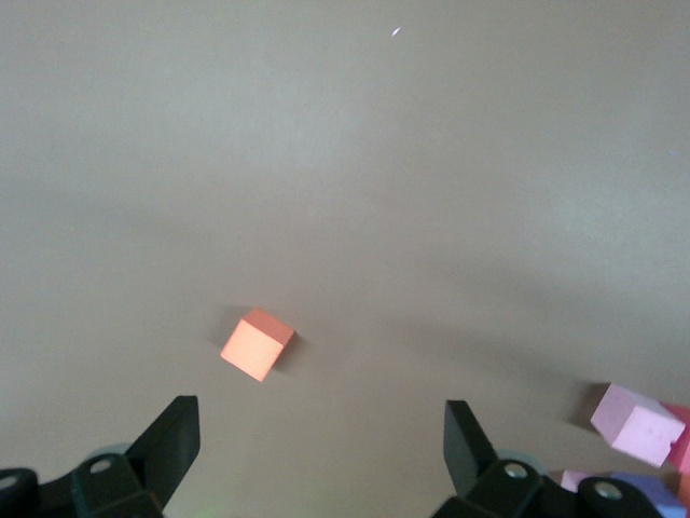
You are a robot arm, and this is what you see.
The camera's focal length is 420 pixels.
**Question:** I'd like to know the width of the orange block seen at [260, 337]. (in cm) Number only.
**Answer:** 6.3

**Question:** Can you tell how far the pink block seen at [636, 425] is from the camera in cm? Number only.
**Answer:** 49.0

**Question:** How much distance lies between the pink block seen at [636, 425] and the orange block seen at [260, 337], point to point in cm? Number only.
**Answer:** 46.3

